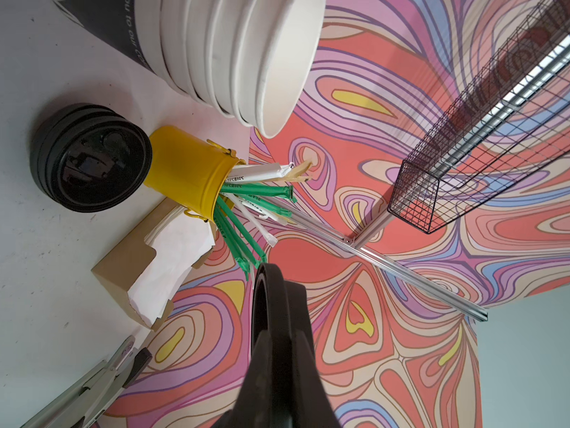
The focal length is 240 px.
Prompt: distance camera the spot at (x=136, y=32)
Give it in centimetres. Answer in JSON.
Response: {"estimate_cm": 13.3}

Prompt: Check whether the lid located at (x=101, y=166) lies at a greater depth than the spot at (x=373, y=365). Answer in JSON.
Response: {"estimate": false}

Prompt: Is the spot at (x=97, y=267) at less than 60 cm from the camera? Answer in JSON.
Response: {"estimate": true}

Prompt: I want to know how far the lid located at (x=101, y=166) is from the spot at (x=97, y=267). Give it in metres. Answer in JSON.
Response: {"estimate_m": 0.161}

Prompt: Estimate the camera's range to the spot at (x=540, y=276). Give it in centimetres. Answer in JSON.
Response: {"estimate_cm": 68.7}

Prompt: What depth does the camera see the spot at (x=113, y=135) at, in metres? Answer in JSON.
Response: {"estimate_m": 0.216}

